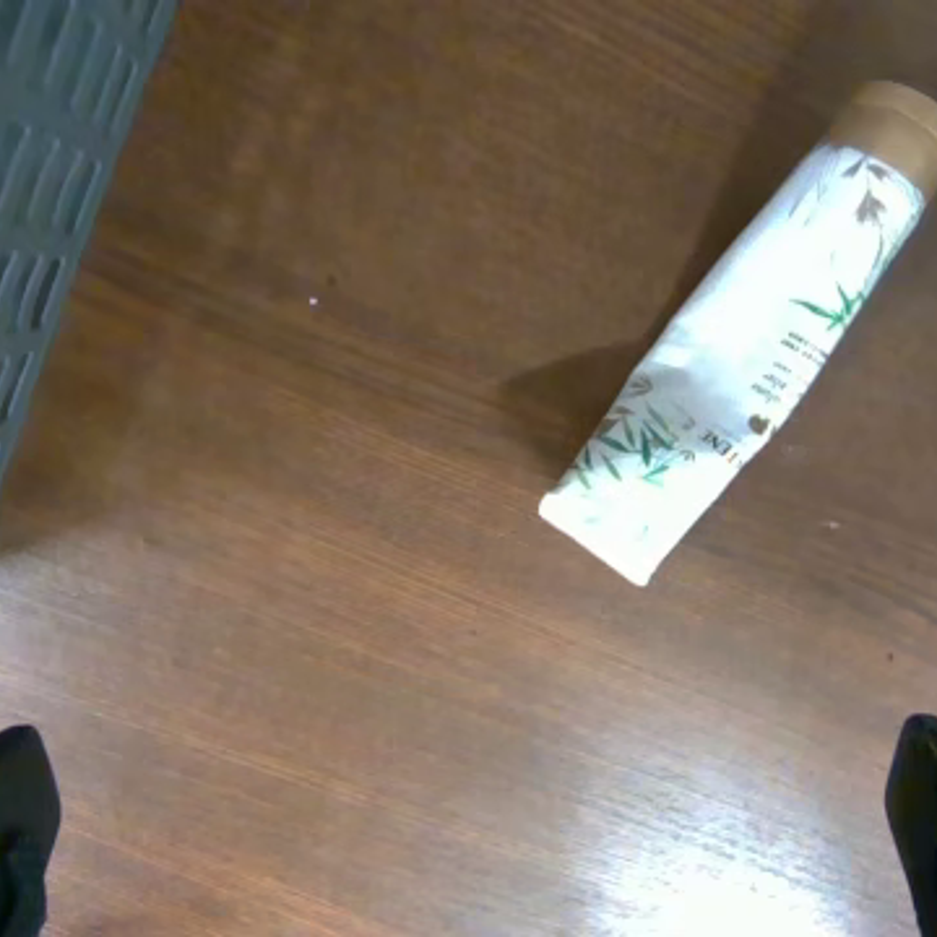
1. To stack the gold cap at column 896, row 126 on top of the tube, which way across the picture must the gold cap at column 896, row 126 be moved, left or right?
left
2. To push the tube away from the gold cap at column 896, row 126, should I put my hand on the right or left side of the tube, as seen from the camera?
right
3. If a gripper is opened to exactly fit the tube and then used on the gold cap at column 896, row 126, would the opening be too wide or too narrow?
too wide
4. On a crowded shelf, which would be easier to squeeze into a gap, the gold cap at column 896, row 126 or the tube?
the gold cap
